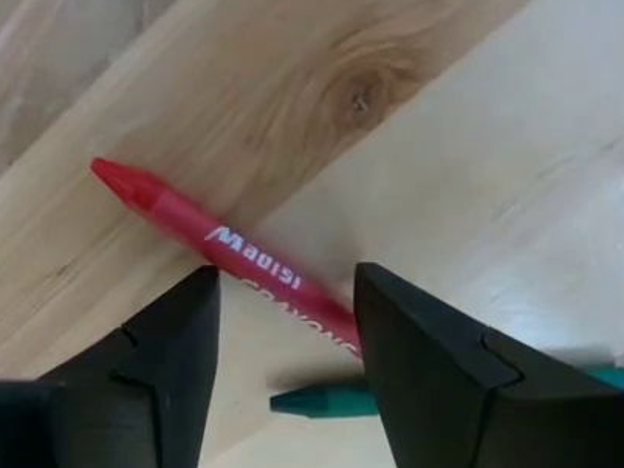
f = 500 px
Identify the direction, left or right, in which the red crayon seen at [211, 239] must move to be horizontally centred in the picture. right
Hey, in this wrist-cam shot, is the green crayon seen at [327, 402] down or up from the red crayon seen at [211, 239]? down
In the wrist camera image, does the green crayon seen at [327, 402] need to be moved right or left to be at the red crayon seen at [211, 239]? left
